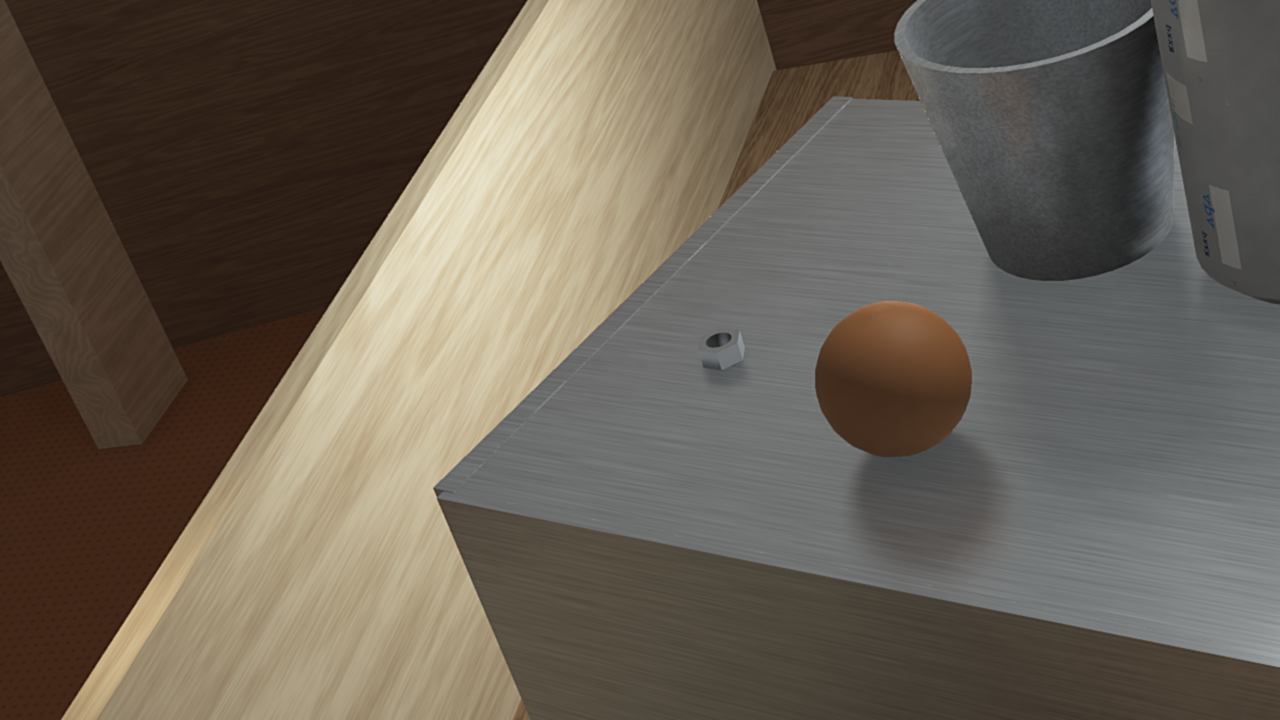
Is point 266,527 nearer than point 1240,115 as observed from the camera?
No

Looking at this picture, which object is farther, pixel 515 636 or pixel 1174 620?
pixel 515 636

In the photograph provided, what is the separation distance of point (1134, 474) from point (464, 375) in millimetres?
846

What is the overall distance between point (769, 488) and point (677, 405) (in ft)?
0.198

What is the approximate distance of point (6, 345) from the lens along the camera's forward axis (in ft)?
12.092

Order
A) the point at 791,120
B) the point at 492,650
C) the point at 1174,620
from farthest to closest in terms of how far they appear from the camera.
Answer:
the point at 791,120 > the point at 492,650 > the point at 1174,620

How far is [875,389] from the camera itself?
0.546 m

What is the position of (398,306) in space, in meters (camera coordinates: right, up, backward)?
(-0.148, 0.033, -1.269)

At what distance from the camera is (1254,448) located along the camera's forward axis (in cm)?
53.0

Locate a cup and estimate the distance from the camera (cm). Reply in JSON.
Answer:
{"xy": [1049, 126], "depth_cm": 58.6}

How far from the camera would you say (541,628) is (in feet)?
2.075

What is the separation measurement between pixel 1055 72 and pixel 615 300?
1052mm

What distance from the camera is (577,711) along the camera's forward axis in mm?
649

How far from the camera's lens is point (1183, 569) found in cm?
49.9

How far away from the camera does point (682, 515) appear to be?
1.899 ft

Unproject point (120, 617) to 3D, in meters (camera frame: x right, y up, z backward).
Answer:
(-0.756, -0.375, -3.006)

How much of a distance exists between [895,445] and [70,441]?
10.300ft

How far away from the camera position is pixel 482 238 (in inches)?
54.95
